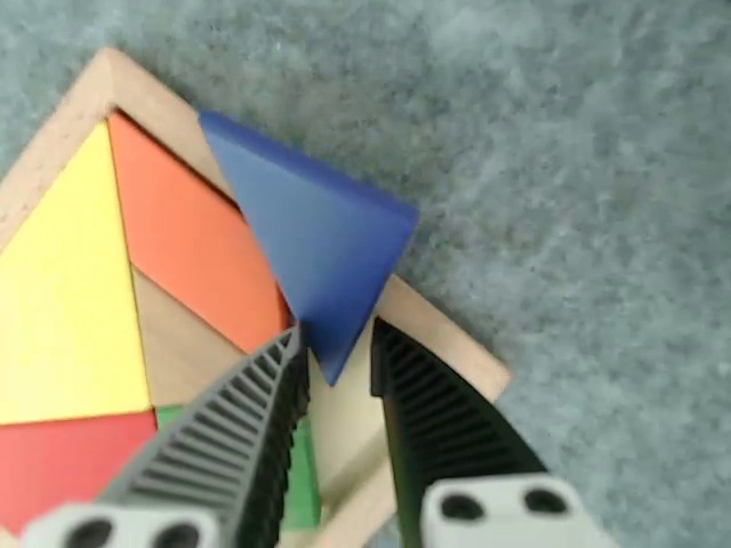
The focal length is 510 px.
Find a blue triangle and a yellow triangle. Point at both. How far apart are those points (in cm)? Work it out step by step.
Blue triangle: pixel (314, 234), depth ≈ 11.0 cm
Yellow triangle: pixel (63, 297), depth ≈ 12.7 cm
Difference across the image ≈ 6.5 cm
Depth difference = 12.7 − 11.0 = 1.7 cm
Total distance = √(difference across the image² + depth difference²) = √(6.5² + 1.7²) = 6.7 cm
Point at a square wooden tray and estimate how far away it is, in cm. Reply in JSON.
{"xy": [451, 337], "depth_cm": 12.0}
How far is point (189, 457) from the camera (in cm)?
8.5
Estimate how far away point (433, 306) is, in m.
0.127
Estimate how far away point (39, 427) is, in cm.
13.3
